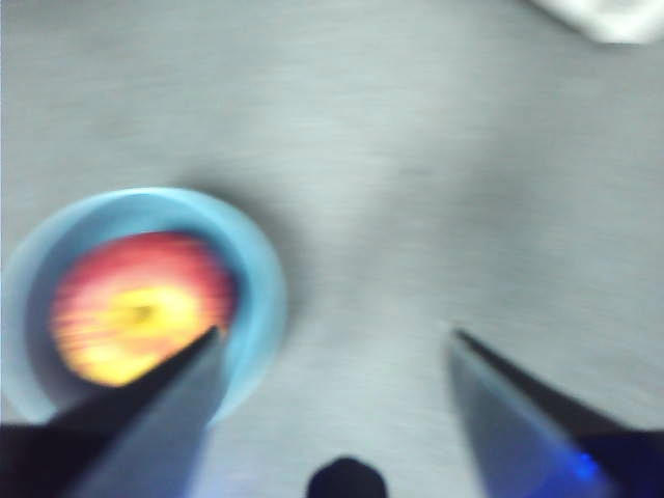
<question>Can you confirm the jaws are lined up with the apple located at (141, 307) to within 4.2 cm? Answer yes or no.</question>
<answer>No.</answer>
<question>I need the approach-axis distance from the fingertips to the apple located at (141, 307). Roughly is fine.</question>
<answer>Approximately 3 in.</answer>
